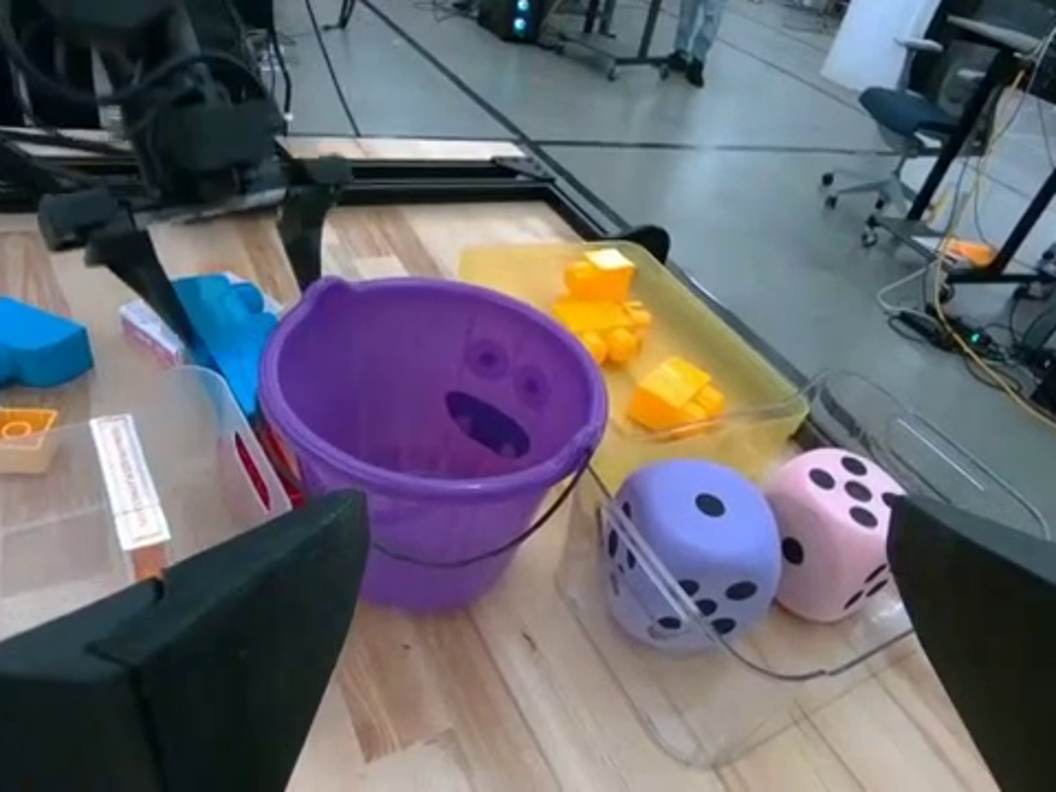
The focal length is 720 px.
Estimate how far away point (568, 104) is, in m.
4.187
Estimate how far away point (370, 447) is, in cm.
43.3
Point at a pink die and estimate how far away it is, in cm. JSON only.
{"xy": [832, 493], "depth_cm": 42.6}
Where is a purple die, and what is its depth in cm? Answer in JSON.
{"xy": [689, 502], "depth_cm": 38.9}
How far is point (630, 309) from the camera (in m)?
0.643
